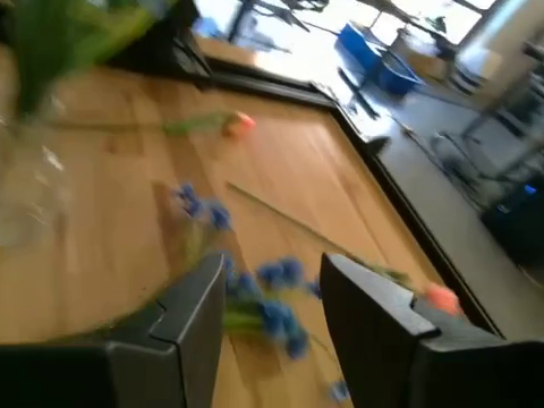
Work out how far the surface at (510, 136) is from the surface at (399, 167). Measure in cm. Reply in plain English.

Around 190 cm.

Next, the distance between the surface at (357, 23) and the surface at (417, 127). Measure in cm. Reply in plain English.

Looks like 151 cm.

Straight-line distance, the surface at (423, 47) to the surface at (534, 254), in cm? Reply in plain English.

Straight line: 286 cm.

